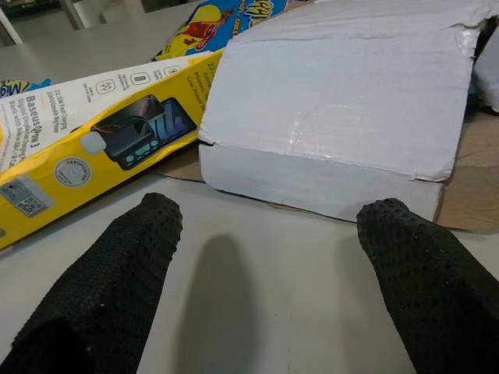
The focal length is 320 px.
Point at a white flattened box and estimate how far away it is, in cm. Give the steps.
Position in the image: (334, 102)
Edges: (220, 62), (463, 120)
Apparent span = √((463 - 220)² + (120 - 62)²) = 250 px
True span ≈ 9.8 cm
Distance = focal length × true span / apparent span = 320 × 9.8 / 250 = 12.5 cm
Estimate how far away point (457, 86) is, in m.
0.10
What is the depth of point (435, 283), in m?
0.07
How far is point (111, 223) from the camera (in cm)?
7.9
